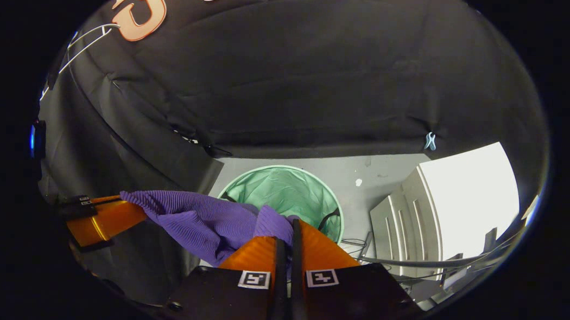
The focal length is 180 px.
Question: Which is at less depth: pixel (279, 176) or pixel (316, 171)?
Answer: pixel (279, 176)

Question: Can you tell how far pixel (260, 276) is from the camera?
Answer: ~2.7 in

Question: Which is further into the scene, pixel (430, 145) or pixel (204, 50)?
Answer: pixel (430, 145)

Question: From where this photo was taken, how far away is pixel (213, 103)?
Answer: ~28.1 in

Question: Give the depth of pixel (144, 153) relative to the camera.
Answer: ~26.1 in

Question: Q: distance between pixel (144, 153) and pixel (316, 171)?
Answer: ~41.4 in

